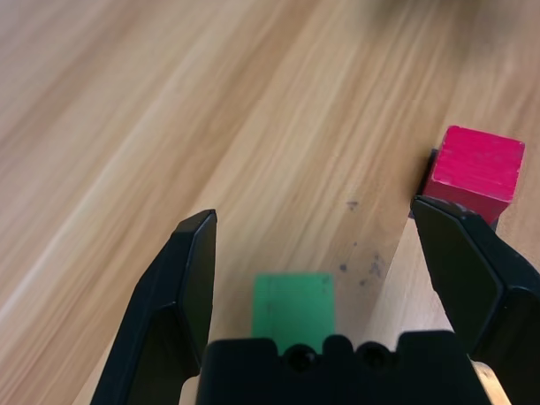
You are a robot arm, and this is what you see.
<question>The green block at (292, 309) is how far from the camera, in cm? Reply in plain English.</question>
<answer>The depth at the green block at (292, 309) is 17.4 centimetres.</answer>
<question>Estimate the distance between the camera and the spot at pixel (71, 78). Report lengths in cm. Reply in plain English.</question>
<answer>The spot at pixel (71, 78) lies at roughly 34.8 centimetres from the camera.</answer>
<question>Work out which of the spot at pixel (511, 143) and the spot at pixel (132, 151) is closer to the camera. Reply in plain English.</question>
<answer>Of the spot at pixel (511, 143) and the spot at pixel (132, 151), the shallower in depth is the spot at pixel (511, 143).</answer>
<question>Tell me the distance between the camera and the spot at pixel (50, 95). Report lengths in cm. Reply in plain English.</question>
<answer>The z-distance from the camera to the spot at pixel (50, 95) is 34.2 centimetres.</answer>
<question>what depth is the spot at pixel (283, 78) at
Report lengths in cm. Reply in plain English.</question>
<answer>The z-distance from the camera to the spot at pixel (283, 78) is 30.2 centimetres.</answer>
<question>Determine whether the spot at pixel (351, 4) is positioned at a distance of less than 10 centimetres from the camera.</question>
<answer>no</answer>
